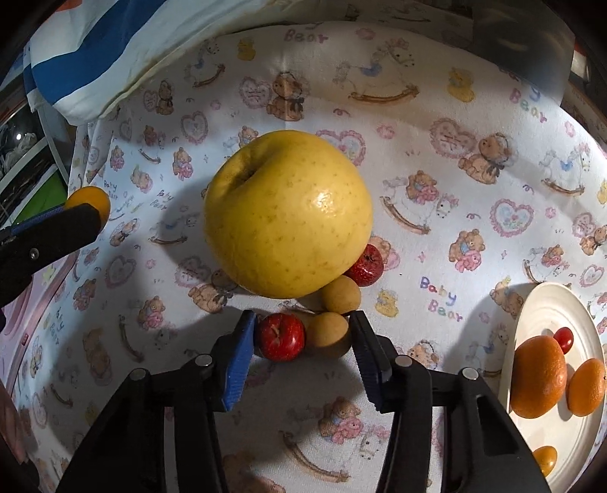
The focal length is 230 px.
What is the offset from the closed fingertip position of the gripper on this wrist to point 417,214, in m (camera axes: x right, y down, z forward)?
(0.079, -0.066, 0.018)

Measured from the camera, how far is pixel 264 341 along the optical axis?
10.4cm

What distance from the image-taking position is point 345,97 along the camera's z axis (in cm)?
11.2

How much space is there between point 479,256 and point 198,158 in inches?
9.89

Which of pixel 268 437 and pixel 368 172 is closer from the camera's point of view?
pixel 268 437

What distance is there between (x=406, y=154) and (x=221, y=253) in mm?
119

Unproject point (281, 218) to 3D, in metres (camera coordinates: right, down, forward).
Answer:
(-0.007, -0.013, 0.079)

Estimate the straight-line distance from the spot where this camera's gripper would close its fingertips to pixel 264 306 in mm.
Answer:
26

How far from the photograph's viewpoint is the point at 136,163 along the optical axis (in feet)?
0.698

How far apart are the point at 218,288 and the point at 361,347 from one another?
0.310ft

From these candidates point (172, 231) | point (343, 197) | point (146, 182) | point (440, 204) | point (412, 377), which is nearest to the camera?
point (412, 377)

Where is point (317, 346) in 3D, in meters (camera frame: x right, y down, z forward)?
(0.007, 0.042, 0.103)

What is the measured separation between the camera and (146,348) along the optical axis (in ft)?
0.368

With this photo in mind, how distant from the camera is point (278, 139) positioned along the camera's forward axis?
9.2 cm

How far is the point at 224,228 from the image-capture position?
8.7 centimetres

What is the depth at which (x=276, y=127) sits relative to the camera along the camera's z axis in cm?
14.7

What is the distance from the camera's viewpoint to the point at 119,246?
164 millimetres

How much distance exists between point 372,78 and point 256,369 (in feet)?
0.553

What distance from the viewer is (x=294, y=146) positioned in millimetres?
86

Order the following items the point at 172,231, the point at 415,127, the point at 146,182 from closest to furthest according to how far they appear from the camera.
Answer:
the point at 415,127
the point at 172,231
the point at 146,182

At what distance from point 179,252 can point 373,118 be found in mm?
163

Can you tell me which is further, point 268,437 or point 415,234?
point 415,234

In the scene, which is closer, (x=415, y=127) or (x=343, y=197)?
(x=343, y=197)

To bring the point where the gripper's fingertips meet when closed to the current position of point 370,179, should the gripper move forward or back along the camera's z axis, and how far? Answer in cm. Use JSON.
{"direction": "forward", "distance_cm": 1.9}

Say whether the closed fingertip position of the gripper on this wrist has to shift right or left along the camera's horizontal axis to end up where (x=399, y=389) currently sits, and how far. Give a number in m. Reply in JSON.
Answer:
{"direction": "right", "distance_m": 0.031}

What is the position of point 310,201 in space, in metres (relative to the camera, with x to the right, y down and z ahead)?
(0.003, -0.019, 0.079)

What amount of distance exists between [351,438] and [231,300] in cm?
10.5
